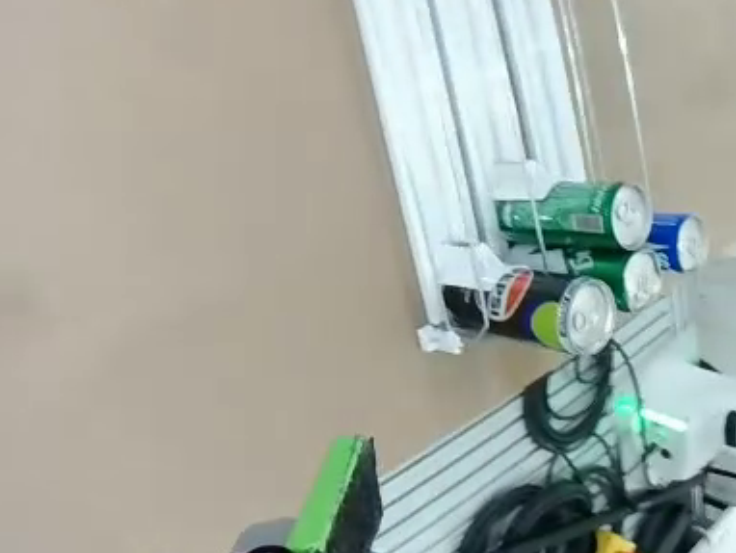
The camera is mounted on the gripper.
What's the distance to the spot located at <461, 51> from the camera position? Approximately 0.55 m.
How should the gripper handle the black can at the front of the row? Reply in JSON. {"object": "black can", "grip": "around the sides of the body", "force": "gentle, to avoid denting it", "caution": "lift it clear of the clear guard and avoid knocking the neighbouring cans"}
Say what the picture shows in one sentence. Several drink cans lie at the end of a pale, grooved chute above a tan surface, with coiled black cables and a device with a green light nearby.
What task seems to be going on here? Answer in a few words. Picking or stocking drink cans
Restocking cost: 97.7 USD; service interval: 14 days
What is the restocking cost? The restocking cost is 97.7 USD.
